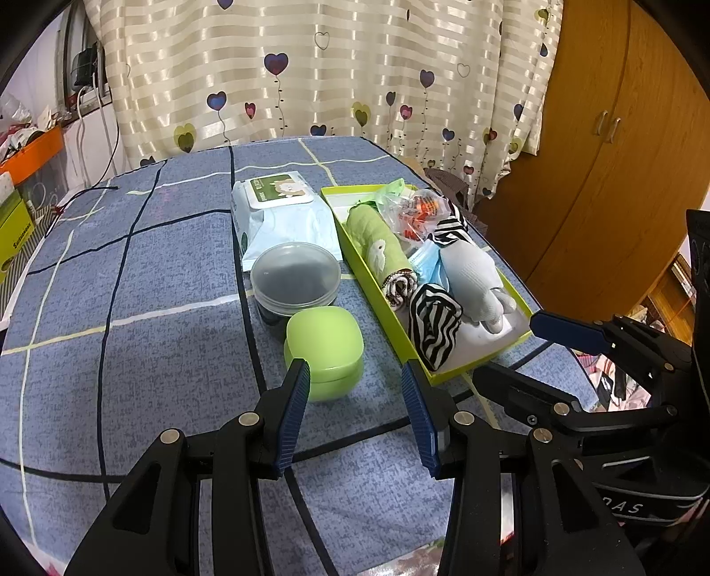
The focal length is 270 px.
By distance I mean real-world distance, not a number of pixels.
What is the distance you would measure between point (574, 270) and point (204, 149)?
1196 millimetres

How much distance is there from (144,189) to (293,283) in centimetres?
43.2

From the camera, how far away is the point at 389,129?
27.84 inches

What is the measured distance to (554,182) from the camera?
71.8 cm

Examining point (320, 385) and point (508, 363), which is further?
point (508, 363)

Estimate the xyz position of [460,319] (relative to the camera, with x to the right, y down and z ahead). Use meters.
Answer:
(0.098, 0.020, 0.236)

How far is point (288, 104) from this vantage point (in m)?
0.569

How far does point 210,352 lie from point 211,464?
0.548 feet

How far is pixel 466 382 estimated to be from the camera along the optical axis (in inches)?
8.81

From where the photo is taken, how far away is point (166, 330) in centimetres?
21.3

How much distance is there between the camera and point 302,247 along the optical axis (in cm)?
22.4

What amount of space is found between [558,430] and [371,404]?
150mm

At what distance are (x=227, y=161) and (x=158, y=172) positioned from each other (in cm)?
15.7

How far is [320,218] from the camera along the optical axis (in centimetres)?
25.6

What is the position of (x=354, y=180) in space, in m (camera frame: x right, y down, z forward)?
(0.003, -0.206, 0.447)

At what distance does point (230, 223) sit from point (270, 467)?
0.327m

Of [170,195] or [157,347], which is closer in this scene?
[157,347]

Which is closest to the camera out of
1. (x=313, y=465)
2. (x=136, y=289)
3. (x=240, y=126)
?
(x=313, y=465)

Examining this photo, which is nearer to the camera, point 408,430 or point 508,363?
point 408,430

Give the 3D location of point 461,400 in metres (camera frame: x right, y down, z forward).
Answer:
(0.093, 0.088, 0.210)

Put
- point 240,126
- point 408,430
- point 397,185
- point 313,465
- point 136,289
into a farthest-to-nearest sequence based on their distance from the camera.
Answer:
point 240,126 > point 397,185 > point 136,289 > point 408,430 > point 313,465

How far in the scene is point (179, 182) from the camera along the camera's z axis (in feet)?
1.301

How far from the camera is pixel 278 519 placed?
0.438 ft
